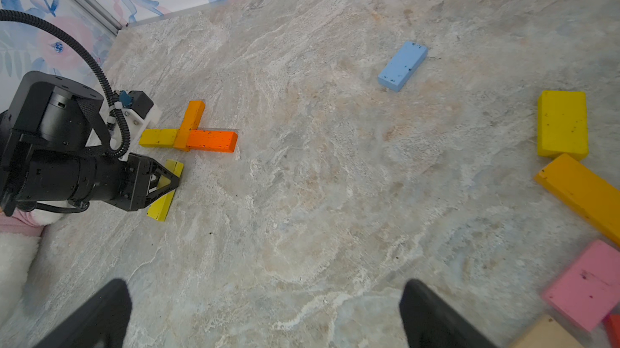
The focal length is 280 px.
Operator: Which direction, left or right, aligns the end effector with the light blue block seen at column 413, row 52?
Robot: right
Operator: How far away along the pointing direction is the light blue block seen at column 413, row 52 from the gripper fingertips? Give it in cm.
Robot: 31.0 centimeters
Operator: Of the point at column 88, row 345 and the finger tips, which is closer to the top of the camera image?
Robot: the finger tips
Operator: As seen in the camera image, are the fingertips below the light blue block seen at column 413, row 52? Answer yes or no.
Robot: yes
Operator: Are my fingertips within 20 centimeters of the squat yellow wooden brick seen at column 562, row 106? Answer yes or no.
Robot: no
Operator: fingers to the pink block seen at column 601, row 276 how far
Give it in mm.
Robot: 291 millimeters
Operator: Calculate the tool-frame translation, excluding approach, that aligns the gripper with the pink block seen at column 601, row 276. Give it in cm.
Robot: 25.8 centimeters right / 10.2 centimeters down
